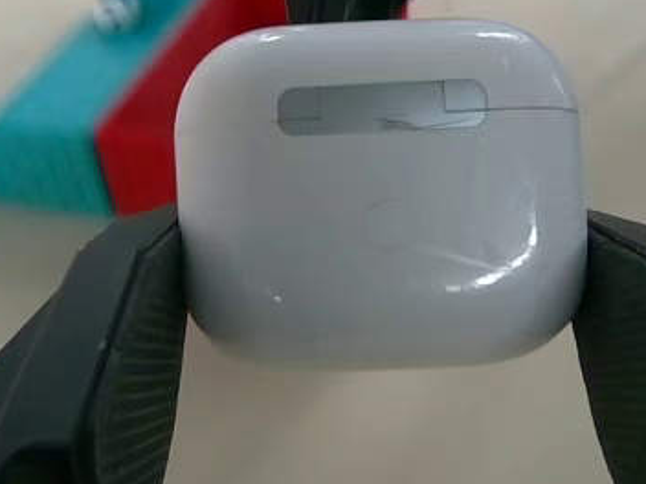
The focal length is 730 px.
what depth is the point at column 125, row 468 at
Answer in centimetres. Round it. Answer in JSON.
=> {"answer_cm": 7}
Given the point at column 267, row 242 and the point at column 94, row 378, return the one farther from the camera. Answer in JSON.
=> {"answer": "point at column 267, row 242"}
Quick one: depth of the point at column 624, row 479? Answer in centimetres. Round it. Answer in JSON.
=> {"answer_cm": 8}
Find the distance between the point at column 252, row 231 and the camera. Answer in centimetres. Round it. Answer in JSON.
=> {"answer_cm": 9}
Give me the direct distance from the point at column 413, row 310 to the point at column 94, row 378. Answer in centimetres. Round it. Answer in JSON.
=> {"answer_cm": 4}
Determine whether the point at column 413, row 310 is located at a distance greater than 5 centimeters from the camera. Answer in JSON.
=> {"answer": true}
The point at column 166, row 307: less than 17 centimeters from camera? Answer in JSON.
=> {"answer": true}
